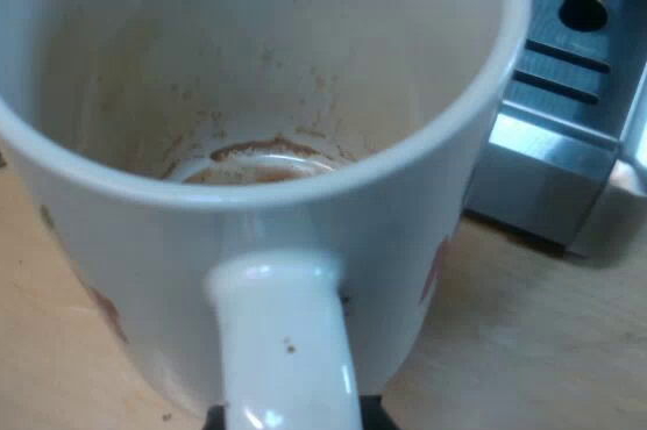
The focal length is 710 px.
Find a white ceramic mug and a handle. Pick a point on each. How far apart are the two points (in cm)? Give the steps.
White ceramic mug: at (270, 301), depth ~ 8.8 cm
Handle: at (293, 429), depth ~ 8.0 cm
Gap across the image ~ 1.5 cm
Depth gap = 8.8 - 8.0 = 0.8 cm
Straight-line distance = sqrt(gap across the image**2 + depth gap**2) = sqrt(1.5**2 + 0.8**2) = 1.7 cm
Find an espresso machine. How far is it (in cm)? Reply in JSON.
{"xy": [560, 177], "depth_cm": 26.1}
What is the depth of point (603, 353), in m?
0.286
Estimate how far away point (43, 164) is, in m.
0.087
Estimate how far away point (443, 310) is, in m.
0.296
